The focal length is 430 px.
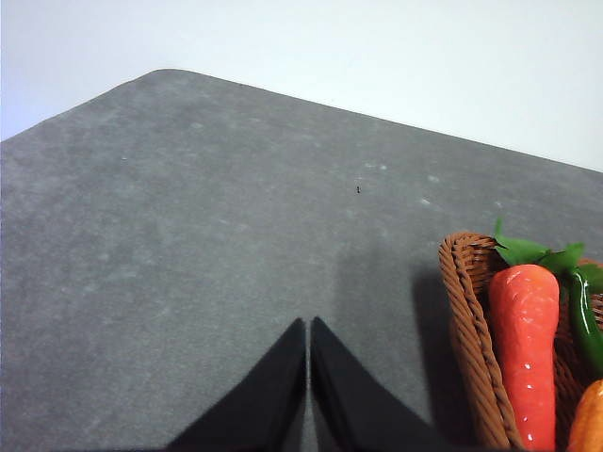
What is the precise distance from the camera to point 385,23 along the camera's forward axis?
654 mm

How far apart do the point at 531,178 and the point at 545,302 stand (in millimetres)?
443

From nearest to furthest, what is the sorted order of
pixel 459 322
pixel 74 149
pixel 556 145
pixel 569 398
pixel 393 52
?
pixel 459 322, pixel 569 398, pixel 74 149, pixel 393 52, pixel 556 145

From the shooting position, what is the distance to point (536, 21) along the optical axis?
63.1cm

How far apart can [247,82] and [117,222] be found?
17.55 inches

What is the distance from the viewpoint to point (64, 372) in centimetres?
23.1

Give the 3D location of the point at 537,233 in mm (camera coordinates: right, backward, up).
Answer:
(257, -494, -9)

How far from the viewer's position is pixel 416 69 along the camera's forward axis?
0.685 m

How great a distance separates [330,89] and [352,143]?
151mm

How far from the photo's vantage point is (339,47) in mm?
679

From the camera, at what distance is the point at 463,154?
675mm

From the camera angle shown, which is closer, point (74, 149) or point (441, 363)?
point (441, 363)

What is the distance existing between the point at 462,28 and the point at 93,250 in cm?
59.7

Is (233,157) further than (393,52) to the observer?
No

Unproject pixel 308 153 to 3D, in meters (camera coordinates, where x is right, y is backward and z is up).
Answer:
(-0.007, -0.551, 0.093)

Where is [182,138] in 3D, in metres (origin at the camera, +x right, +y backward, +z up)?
(-0.154, -0.504, 0.102)

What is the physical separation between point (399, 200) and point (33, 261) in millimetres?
355

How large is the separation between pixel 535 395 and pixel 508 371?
0.056 ft

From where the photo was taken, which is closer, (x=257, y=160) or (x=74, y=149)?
(x=74, y=149)

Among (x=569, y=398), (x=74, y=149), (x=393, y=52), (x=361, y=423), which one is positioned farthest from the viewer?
(x=393, y=52)

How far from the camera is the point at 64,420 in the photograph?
0.689 feet

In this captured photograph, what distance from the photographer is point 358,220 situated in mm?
434

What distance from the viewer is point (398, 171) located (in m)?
0.561
